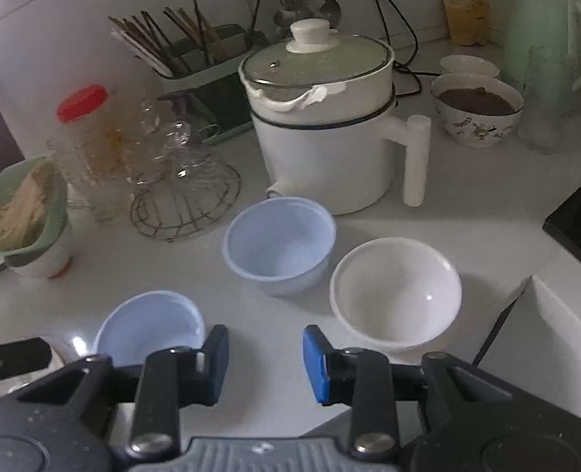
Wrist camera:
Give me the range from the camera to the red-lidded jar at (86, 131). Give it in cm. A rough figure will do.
50
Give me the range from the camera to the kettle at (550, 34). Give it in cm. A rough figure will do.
46
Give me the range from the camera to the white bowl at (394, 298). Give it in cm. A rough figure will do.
37
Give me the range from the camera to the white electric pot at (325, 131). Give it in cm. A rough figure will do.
37
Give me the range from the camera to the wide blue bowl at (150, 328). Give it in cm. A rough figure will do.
38
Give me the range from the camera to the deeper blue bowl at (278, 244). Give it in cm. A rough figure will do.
45
